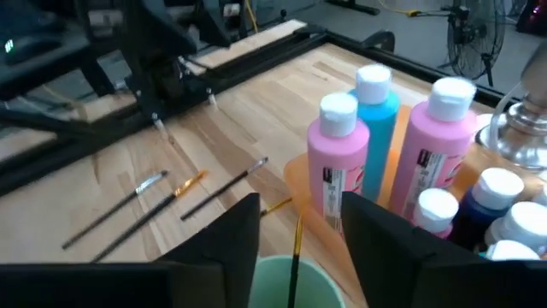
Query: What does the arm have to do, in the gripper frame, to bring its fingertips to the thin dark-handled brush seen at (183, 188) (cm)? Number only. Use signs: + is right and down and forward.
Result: [-14.4, 12.3, 24.6]
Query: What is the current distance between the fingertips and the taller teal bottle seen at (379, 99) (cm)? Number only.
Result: 15.5
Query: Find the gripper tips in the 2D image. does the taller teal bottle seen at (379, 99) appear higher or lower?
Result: higher
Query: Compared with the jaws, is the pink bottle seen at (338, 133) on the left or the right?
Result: right
